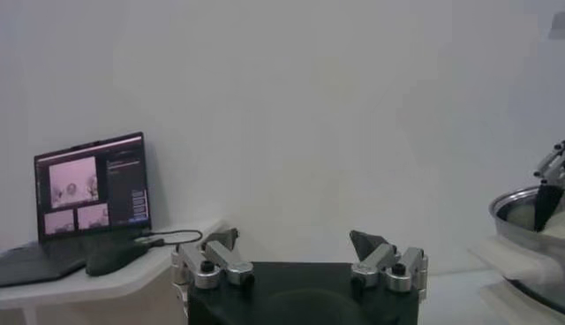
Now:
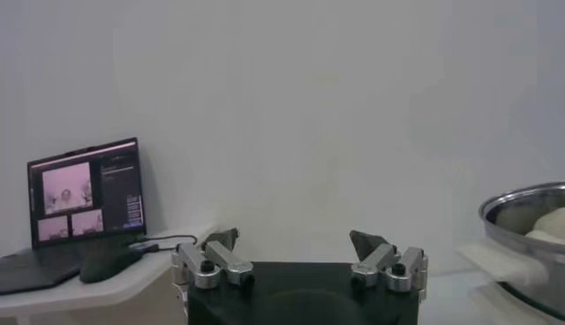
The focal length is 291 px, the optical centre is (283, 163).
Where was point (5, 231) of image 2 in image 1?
[12, 224]
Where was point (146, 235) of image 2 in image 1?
[152, 229]
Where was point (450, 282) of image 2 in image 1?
[457, 281]
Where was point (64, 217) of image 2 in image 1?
[70, 211]
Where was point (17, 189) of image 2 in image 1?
[24, 183]
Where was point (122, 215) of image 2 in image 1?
[127, 210]
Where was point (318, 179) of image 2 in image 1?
[324, 176]
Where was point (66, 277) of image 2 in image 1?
[72, 270]
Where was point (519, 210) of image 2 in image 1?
[531, 208]
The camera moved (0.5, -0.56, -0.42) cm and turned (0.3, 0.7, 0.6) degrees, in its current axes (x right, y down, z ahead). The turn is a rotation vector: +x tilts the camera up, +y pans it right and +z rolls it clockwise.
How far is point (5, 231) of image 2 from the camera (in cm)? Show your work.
In image 1: (12, 224)
Lens distortion: small
Without the rotation = (12, 224) rotated by (-0.3, -0.7, -0.6) degrees = (6, 229)
Disparity in y = 229 - 231 = -2 px, too small to triangulate
Estimated depth ~ 86.4 cm
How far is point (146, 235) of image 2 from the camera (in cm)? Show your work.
In image 1: (152, 229)
Lens distortion: small
Without the rotation = (152, 229) rotated by (-0.3, -0.7, -0.6) degrees = (148, 232)
Disparity in y = 232 - 235 = -3 px, too small to triangulate
Estimated depth ~ 74.9 cm
